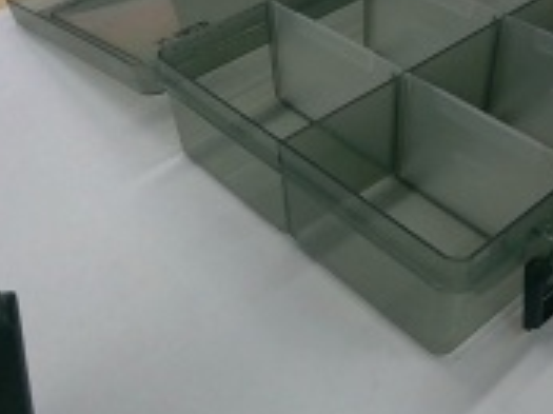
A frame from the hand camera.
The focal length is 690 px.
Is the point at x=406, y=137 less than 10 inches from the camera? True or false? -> True
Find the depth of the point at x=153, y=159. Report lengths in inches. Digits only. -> 10.2
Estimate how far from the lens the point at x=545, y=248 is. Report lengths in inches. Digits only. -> 6.5
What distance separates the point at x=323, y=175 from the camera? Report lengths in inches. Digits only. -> 7.0
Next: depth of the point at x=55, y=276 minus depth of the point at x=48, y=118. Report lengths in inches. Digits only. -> -2.5
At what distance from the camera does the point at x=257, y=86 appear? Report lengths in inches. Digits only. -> 10.4
